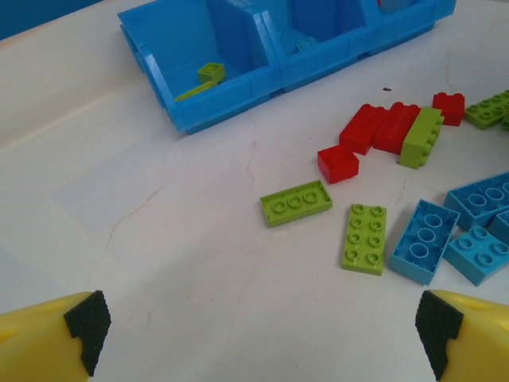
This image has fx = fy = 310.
Query: If you stood in front of the camera looking at it, would the small green brick seen at (419, 141) be on your left? Format: JSON
Result: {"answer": "yes"}
Query: If one person said the lime green brick seen at (212, 72) is left of the small green brick seen at (419, 141) and another said the small green brick seen at (419, 141) is left of the lime green brick seen at (212, 72), which claim would be wrong, the first claim or the second claim? Format: JSON
Result: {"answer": "the second claim"}
Query: If a point cloud filter discards everything nearer than a cutoff distance, which of the lime green brick seen at (212, 72) or the small green brick seen at (419, 141) could survive while the other is cut? Format: JSON
Result: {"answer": "the lime green brick"}
